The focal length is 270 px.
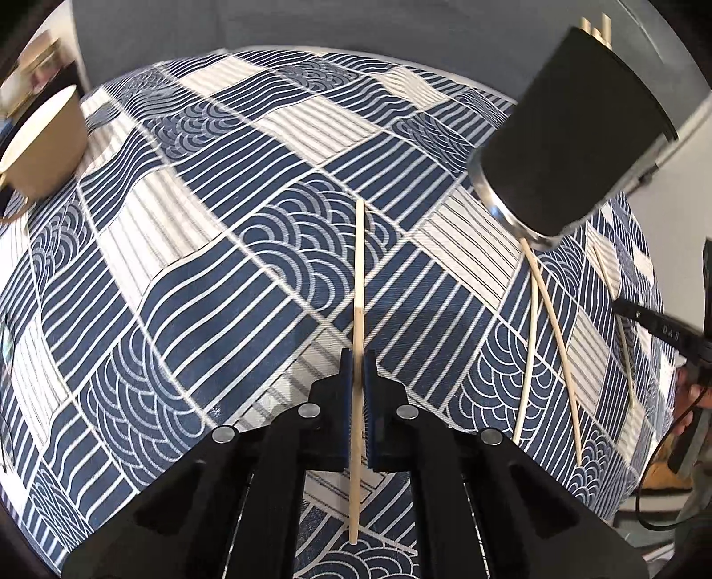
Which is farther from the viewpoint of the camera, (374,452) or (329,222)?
(329,222)

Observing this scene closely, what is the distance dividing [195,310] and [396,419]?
0.355ft

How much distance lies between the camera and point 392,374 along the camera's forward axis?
0.13 m

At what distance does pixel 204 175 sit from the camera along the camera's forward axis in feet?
0.49

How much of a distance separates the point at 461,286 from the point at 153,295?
0.18 m

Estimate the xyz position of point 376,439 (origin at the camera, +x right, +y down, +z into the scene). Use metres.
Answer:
(0.006, 0.041, 0.067)

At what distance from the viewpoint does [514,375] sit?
5.77 inches

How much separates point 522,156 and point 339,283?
0.514 feet

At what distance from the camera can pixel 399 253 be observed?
15.9cm

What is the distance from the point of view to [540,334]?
6.38 inches

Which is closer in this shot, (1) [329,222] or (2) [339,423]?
(2) [339,423]

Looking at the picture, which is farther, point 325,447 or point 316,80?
point 316,80

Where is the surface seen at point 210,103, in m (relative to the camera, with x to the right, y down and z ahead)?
(-0.129, -0.167, 0.179)

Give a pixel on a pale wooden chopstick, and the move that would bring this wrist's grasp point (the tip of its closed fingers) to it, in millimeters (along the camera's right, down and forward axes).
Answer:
[359,276], offset (3, -42, 17)

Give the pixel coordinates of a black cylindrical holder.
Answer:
(574,129)

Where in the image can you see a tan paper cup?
[45, 142]

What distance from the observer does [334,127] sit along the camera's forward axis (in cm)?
19.1

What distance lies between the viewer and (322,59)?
23.7 cm

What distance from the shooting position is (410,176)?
185mm

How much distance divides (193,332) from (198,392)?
0.03 meters
